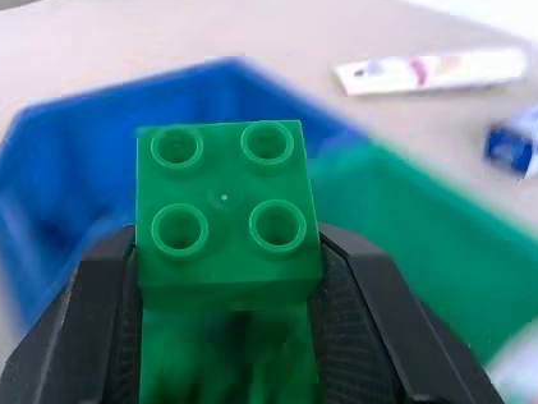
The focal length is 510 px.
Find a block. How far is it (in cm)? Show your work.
Position in the image: (225, 211)
Endpoints: (222, 124), (231, 310)
Apparent span = √((231 − 222)² + (310 − 124)²) = 186 px
Physical span ≈ 3.5 cm
Depth = focal length × physical span ÷ apparent span = 510 × 3.5 ÷ 186 = 9.6 cm
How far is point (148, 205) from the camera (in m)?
0.09
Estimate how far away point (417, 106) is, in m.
0.43
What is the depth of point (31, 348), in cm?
6.4
